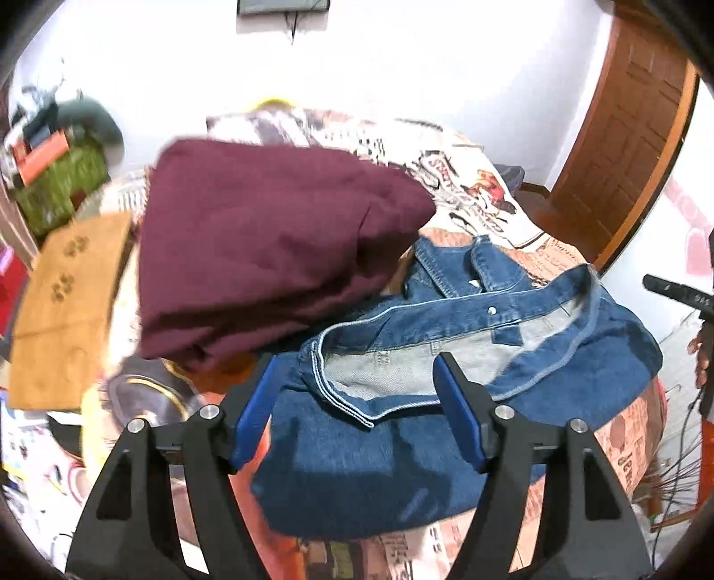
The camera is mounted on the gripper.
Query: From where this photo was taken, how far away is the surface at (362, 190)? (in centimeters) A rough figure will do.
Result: It's about 21 cm away.
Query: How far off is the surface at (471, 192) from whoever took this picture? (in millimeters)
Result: Roughly 572 mm from the viewpoint.
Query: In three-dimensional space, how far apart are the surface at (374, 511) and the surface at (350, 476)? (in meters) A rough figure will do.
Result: Roughly 0.03 m in a straight line.
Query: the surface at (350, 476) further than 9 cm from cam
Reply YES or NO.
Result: YES
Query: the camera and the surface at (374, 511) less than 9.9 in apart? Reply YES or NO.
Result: YES
